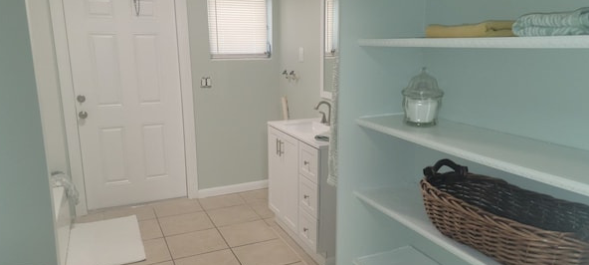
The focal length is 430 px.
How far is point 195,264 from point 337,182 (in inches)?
60.3

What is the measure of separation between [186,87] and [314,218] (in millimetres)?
1807

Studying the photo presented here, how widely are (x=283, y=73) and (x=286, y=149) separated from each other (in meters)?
1.23

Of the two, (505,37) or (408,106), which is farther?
(408,106)

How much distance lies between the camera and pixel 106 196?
3.85 m

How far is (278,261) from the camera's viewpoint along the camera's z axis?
2.91 meters

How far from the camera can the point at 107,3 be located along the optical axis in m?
3.50

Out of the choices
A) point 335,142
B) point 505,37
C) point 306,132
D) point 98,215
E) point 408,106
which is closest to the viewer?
point 505,37

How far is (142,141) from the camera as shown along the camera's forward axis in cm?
387

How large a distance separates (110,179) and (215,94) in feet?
3.87

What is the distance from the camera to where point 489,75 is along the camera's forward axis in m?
1.54

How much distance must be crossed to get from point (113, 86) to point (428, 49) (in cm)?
279

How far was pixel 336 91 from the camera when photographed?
1.81m

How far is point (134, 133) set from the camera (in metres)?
3.82

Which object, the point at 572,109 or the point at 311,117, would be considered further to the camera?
the point at 311,117

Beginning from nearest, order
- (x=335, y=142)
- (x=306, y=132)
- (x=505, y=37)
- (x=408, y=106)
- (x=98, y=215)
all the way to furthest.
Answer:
(x=505, y=37) < (x=408, y=106) < (x=335, y=142) < (x=306, y=132) < (x=98, y=215)

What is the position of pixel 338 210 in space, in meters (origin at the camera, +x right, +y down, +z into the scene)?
(0.19, 0.33, 1.81)

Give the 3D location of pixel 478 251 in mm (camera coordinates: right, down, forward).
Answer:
(555, 360, 1296)

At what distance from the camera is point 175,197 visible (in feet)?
13.5

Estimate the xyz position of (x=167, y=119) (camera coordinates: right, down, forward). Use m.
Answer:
(-1.14, -0.12, 3.91)

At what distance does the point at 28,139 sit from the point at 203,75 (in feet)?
6.13

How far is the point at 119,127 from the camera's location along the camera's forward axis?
3757 millimetres

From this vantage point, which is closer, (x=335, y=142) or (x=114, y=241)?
(x=335, y=142)
